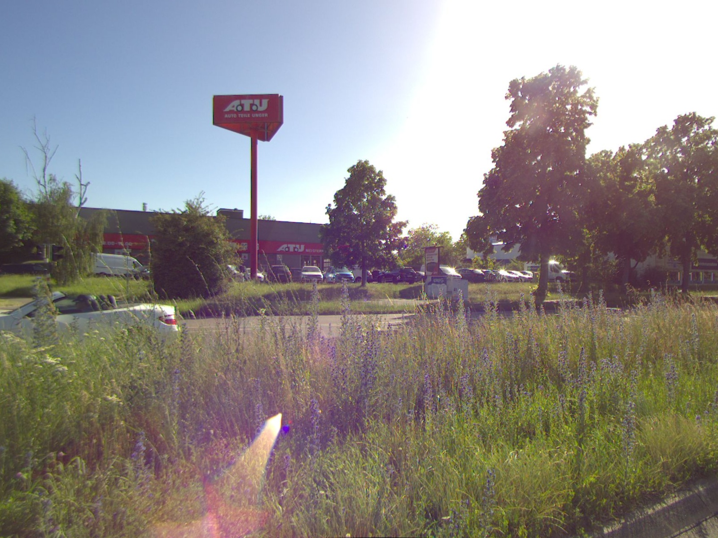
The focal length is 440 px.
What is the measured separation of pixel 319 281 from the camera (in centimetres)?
3338

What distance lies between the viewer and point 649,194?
33.0 m

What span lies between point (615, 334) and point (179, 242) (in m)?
25.6

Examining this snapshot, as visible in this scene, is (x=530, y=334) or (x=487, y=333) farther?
(x=487, y=333)

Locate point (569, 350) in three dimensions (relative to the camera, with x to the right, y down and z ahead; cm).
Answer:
(256, 96, 523)

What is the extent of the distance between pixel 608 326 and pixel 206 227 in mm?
24957

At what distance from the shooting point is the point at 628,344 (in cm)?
582

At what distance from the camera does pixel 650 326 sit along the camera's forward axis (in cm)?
677

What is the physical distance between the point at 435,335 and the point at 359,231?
25.9m

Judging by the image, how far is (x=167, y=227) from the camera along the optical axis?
26.9 m

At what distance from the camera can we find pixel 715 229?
38982 millimetres

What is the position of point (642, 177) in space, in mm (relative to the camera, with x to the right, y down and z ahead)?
(27621, -8559, 41671)

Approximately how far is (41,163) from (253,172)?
13457 millimetres

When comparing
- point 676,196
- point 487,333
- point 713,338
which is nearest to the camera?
point 487,333

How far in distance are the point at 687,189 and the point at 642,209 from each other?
394 inches

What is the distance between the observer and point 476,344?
5.33 m

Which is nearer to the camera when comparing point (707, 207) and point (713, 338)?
point (713, 338)

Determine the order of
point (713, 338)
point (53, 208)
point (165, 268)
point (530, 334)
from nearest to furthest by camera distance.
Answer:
point (530, 334) < point (713, 338) < point (165, 268) < point (53, 208)

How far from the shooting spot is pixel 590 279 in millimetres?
45492

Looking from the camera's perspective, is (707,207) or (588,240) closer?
(588,240)

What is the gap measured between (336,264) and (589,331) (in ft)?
87.5

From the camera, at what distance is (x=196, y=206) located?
28532mm

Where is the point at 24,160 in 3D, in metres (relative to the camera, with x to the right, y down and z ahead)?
(-22.15, -6.94, 30.67)
